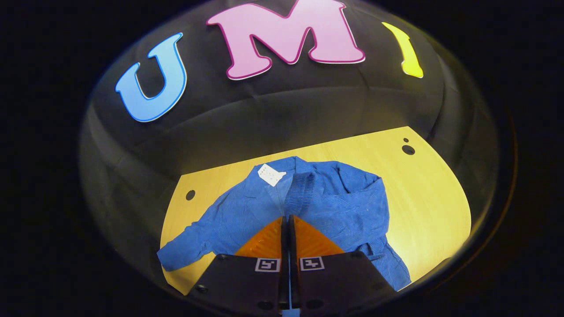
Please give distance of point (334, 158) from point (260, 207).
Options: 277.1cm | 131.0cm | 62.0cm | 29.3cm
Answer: 29.3cm
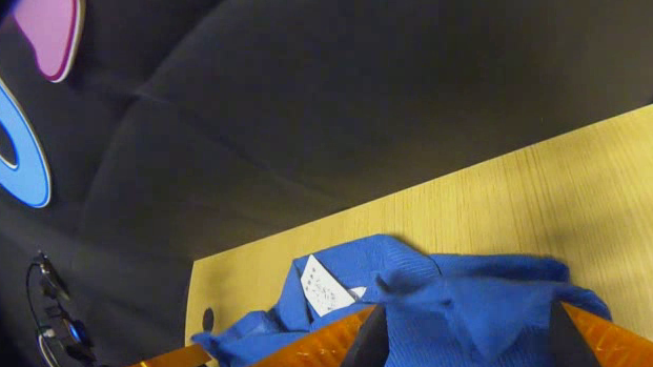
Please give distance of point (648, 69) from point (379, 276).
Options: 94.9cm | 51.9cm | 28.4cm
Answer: 28.4cm
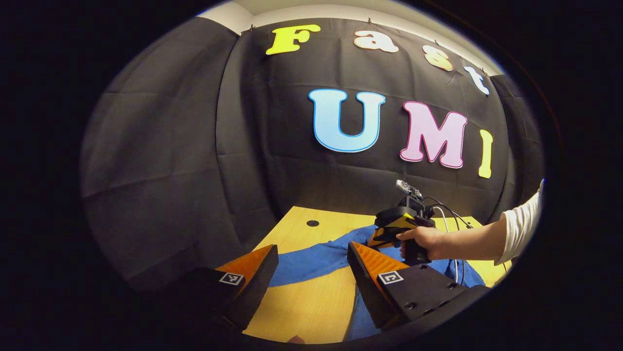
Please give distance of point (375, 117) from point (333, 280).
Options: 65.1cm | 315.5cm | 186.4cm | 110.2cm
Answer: 65.1cm
